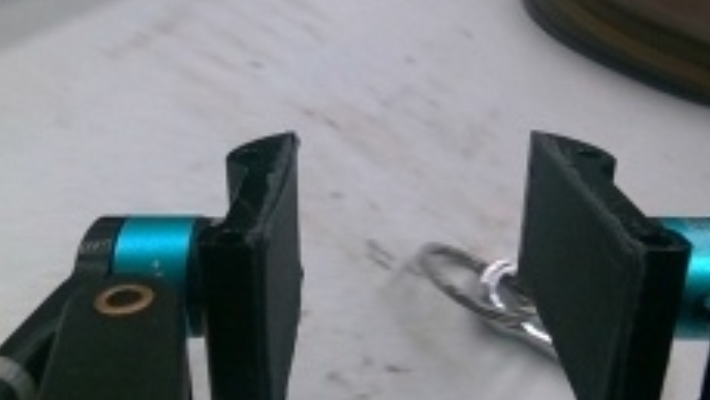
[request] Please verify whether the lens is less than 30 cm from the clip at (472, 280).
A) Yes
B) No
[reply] A)
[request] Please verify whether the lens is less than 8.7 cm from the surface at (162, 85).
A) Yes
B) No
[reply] B)
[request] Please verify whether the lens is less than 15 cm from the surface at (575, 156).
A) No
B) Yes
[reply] B)
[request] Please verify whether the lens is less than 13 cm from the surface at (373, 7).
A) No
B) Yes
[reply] A)
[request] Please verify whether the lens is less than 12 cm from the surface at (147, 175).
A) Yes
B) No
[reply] B)
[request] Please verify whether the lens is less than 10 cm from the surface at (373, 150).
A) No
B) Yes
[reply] A)
